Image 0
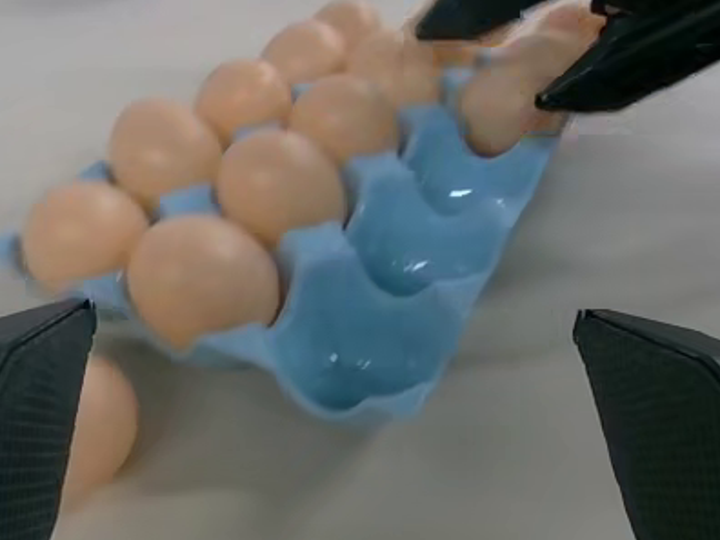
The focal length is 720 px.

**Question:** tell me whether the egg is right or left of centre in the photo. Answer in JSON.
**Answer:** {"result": "left"}

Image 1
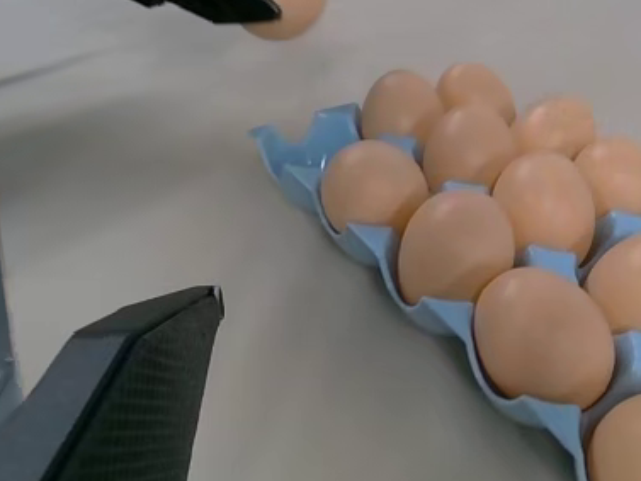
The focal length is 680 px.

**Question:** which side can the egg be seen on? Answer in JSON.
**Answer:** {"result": "right"}

